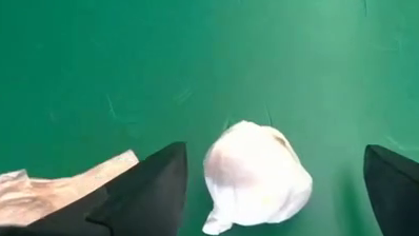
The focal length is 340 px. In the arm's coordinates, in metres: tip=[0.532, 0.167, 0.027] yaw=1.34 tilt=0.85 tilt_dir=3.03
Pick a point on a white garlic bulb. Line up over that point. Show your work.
White garlic bulb: pixel (254, 186)
Spot straight below the gripper: (280, 156)
Gap right in the picture ≈ -0.008 m
Gap up in the picture ≈ -0.010 m
Picture right, in the arm's axes = (cos(yaw), sin(yaw)) = (cos(1.34), sin(1.34)) = (0.229, 0.973)
Picture up, in the arm's axes = (-sin(yaw), cos(yaw)) = (-0.973, 0.229)
Move = gap right · picture right + gap up · picture up = -0.008 · (0.229, 0.973) + (-0.010) · (-0.973, 0.229) = (0.008, -0.010) m
Target = tip + move = (0.532, 0.167) + (0.008, -0.010) = (0.540, 0.157) m
Distance to move = √(0.008² + (-0.010)²) = 0.013 m
Lined up before moving (within 0.02 m)? 0.013 < 0.02, so yes
